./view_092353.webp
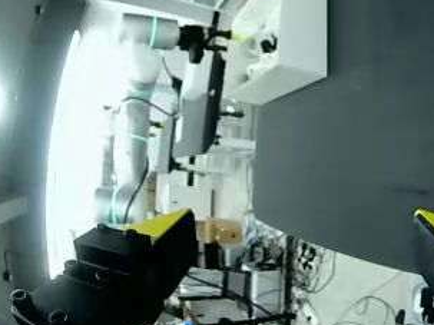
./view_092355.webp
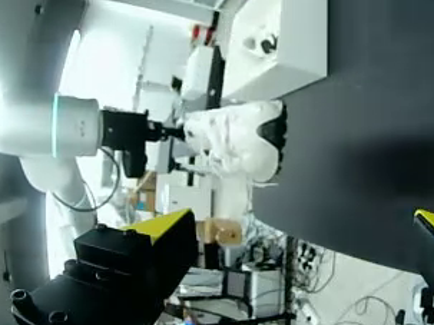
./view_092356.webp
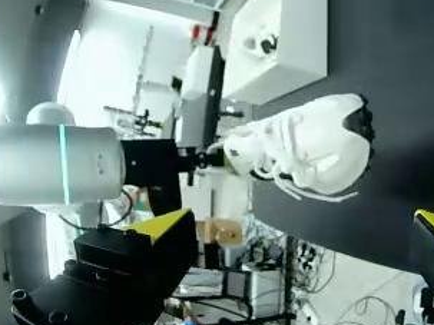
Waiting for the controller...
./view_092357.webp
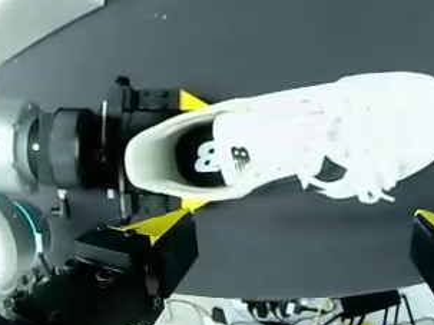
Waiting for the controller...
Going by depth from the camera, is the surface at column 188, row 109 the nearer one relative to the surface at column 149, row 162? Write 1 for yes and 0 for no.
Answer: 0
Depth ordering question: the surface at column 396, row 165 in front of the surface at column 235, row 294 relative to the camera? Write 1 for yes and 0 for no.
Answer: 1
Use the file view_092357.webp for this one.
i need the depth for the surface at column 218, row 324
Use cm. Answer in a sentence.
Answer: It's 125 cm away.
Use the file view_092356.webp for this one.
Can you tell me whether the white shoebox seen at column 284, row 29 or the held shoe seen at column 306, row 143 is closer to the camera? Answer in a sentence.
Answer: The held shoe is closest.
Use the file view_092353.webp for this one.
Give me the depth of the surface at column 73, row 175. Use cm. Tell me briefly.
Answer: 447 cm from the camera.
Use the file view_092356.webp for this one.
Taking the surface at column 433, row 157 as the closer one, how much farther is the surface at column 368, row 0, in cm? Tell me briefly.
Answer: 15 cm more distance.
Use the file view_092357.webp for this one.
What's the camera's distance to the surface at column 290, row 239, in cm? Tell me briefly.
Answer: Roughly 31 cm.
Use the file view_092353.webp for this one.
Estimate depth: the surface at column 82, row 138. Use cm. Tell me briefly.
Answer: 449 cm, roughly.
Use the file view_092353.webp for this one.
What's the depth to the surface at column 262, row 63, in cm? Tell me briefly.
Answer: 93 cm from the camera.
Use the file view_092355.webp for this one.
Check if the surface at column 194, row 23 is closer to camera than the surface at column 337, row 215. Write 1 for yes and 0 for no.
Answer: 0
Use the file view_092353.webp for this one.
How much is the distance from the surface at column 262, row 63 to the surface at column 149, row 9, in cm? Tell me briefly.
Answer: About 467 cm, straight-line.
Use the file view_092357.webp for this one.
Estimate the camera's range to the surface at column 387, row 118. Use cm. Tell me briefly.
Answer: Looks like 20 cm.
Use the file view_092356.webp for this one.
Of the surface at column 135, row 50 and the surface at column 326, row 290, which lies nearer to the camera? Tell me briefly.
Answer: The surface at column 326, row 290, it seems.
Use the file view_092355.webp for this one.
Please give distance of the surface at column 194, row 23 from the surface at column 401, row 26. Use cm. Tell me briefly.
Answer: roughly 509 cm
